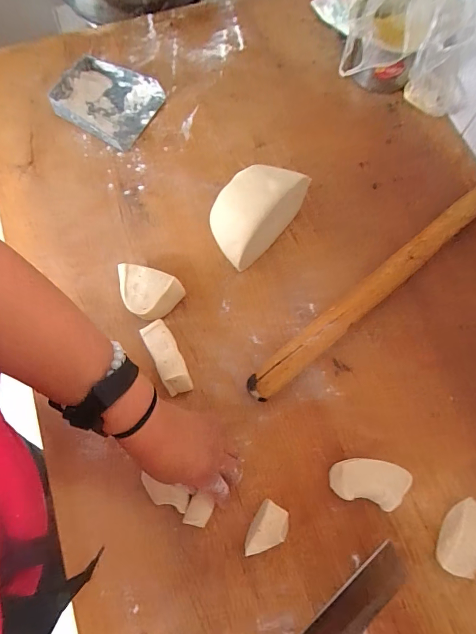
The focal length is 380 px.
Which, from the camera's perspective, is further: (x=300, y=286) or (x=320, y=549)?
(x=300, y=286)

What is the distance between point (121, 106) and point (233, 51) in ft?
0.770

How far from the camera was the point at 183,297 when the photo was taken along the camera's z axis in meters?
0.537

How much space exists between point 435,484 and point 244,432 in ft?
0.814

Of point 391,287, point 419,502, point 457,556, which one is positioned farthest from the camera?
point 391,287

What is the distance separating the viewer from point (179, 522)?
428 millimetres

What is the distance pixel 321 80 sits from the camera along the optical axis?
2.330 feet

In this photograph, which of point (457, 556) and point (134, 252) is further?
point (134, 252)

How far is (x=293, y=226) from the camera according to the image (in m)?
0.596

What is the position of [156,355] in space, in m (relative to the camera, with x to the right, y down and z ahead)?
(-0.105, 0.050, 0.478)

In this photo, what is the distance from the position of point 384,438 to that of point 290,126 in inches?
20.56

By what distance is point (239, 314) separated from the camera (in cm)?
53.7

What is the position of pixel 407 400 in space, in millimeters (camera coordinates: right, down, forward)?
(225, 113, 504)

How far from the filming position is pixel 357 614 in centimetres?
35.7

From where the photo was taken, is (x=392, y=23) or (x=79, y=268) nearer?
(x=79, y=268)

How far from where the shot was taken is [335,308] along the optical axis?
0.502m

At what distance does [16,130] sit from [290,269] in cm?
50.4

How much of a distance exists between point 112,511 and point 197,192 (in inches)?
18.63

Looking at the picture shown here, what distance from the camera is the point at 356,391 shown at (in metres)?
0.503

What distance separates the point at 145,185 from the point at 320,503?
0.532 meters

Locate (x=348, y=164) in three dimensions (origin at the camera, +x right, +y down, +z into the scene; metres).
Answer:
(0.182, -0.249, 0.659)

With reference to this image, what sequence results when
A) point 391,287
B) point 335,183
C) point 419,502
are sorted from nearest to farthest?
point 419,502 → point 391,287 → point 335,183

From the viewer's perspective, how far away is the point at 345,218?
0.606 meters
